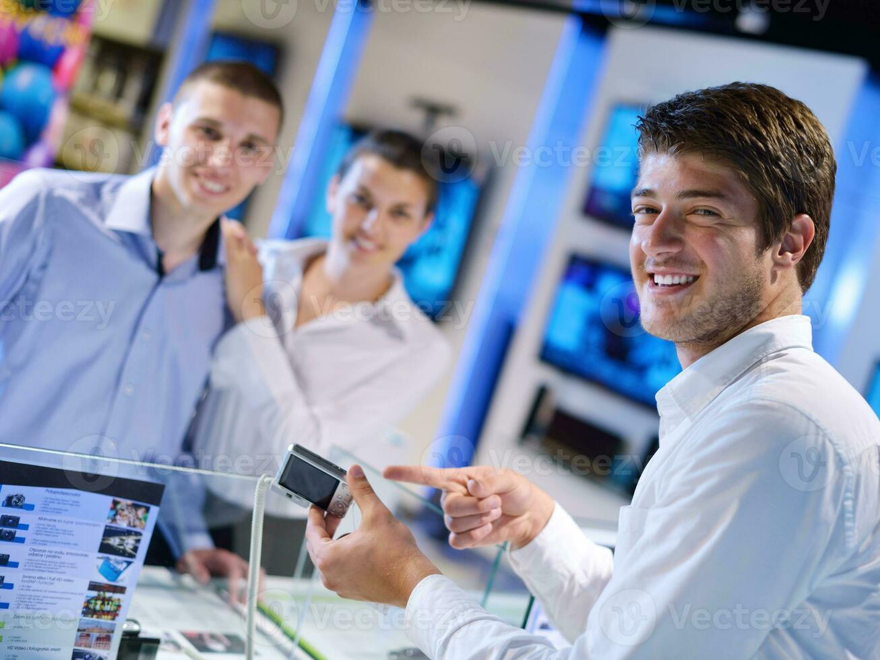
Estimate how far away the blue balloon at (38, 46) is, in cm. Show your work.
Opposite edges: (18, 34), (61, 55)
Actual size ≈ 23.2 cm
Apparent size = √((61 - 18)² + (55 - 34)²) = 48 px
Focal length ≈ 830 px
Distance from the camera = focal length · actual size / apparent size = 830 · 23.2 / 48 = 401.2 cm
